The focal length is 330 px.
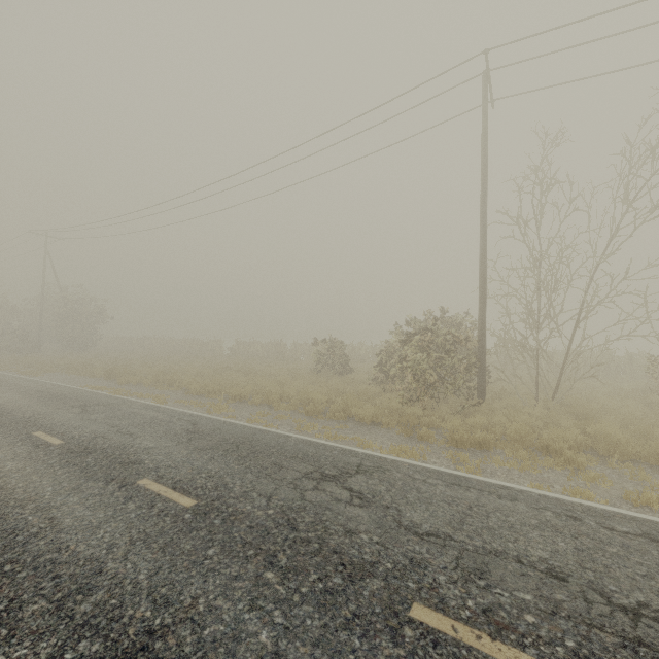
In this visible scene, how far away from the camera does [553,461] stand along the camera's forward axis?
7070 mm

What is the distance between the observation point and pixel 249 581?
362 cm

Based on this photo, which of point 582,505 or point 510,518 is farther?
point 582,505

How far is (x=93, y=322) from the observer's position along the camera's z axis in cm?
3294

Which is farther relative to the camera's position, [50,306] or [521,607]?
[50,306]

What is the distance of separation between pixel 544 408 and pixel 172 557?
11716 millimetres

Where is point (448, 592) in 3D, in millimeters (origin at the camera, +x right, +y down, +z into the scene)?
(1248, 2760, 3457)

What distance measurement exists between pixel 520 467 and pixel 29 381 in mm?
21411

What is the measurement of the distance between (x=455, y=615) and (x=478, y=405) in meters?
9.05

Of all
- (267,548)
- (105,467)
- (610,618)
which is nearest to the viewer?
(610,618)

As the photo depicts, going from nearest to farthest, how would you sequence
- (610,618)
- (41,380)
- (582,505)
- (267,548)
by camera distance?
(610,618), (267,548), (582,505), (41,380)

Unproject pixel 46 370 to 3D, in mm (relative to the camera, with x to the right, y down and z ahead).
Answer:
(-17773, 2557, 20719)

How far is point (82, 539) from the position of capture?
14.3ft

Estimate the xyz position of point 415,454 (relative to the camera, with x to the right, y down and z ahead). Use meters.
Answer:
(1.95, 2.84, 7.49)

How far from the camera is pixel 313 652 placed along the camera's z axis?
9.33ft

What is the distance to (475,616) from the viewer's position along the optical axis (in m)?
3.18

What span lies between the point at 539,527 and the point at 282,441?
212 inches

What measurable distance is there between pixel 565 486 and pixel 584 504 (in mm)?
973

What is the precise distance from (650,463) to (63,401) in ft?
57.5

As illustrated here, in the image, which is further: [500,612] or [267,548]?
[267,548]

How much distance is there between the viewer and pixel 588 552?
13.5 ft

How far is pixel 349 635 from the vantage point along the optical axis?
299 cm
